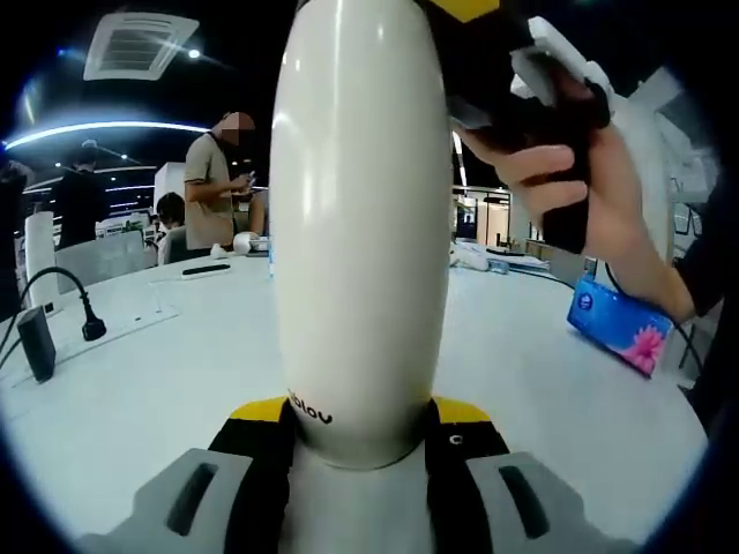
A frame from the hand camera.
**Question:** Which one is more distant from the lens: point [381, 262] or point [293, 413]? Format: JSON
**Answer:** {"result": "point [293, 413]"}

**Question:** what is distance of point [495, 283] to the camera
Report lengths in meters. Format: JSON
**Answer:** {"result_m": 0.431}

**Question:** From this vantage point, how far off is point [357, 328]? Report lengths in meters. Format: JSON
**Answer:** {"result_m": 0.066}

**Question:** Estimate depth: point [393, 249]. Report lengths in meters. Format: JSON
**Answer:** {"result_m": 0.065}

